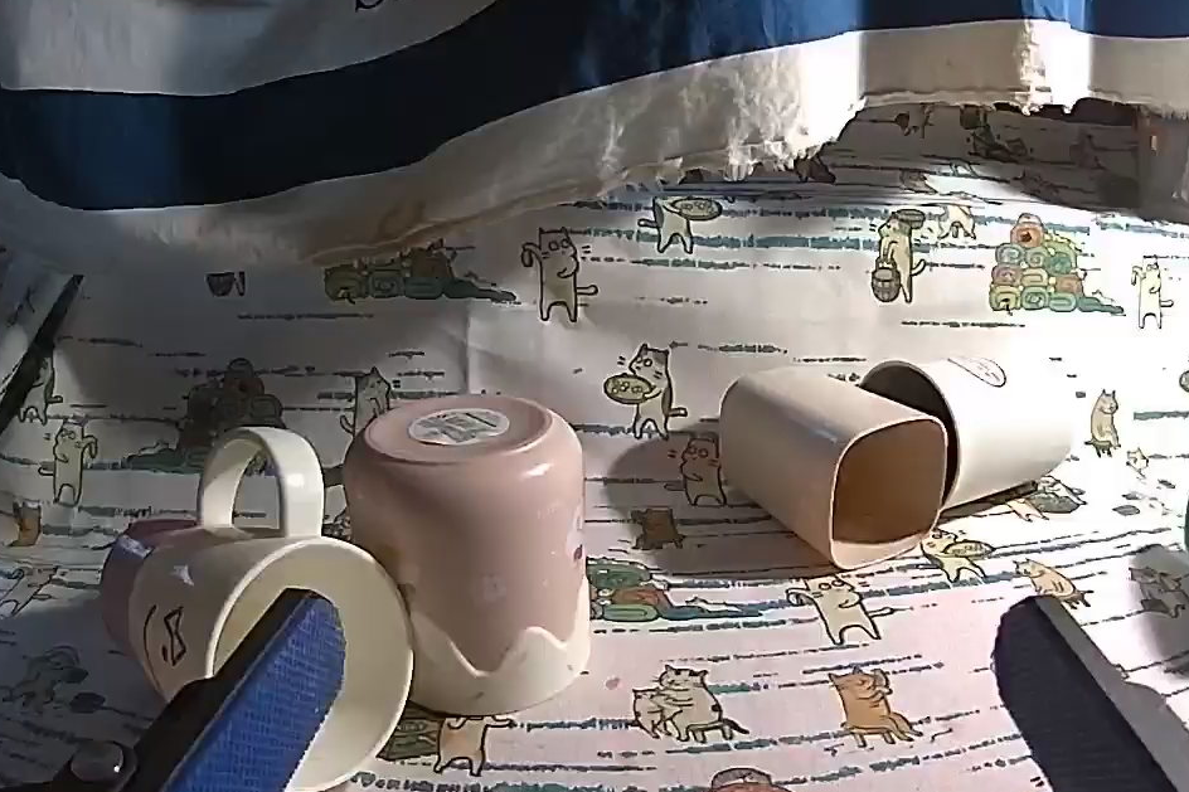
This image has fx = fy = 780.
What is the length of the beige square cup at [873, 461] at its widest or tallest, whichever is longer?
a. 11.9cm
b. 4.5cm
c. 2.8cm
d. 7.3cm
a
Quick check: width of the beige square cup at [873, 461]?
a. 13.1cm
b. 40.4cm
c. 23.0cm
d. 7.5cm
d
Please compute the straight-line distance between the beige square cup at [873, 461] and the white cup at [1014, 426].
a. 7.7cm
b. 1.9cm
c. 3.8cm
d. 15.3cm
a
